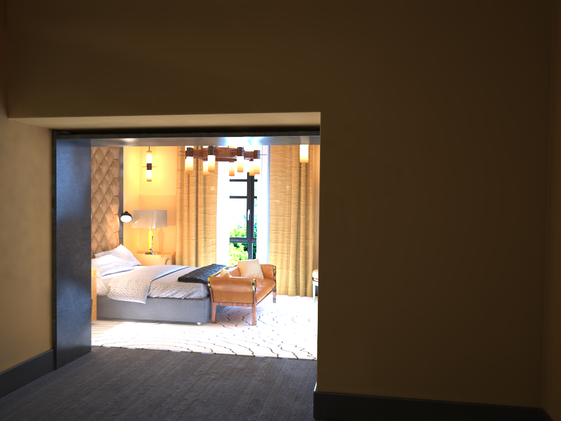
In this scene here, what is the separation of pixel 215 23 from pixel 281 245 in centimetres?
508

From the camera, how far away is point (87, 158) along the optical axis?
4.91 m

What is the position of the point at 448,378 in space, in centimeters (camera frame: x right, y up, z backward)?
(116, -109, -335)

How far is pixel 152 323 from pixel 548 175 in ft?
15.8

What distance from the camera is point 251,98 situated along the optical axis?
139 inches

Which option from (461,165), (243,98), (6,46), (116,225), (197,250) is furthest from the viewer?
(197,250)

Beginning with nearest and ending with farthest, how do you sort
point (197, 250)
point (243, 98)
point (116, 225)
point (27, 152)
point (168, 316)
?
1. point (243, 98)
2. point (27, 152)
3. point (168, 316)
4. point (116, 225)
5. point (197, 250)

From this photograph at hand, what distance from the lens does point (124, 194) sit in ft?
27.1

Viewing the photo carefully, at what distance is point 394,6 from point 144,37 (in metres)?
1.83

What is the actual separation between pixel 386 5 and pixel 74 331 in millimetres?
4003

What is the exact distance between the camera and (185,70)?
360 cm

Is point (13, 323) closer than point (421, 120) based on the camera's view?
No

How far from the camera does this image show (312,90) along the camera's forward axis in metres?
3.45

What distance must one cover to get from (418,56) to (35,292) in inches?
144

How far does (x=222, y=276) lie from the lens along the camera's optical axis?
6.26 meters

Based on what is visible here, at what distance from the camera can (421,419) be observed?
3372 mm

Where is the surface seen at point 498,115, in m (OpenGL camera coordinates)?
(1.46, 0.70, -3.25)

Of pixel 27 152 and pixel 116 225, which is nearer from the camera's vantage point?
pixel 27 152

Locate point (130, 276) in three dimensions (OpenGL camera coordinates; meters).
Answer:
(-2.00, -0.74, -6.47)

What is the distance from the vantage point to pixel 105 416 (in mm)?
3503

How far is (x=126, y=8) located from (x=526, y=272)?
3.44m

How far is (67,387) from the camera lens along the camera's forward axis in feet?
13.3

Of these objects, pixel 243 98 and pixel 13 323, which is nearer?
pixel 243 98
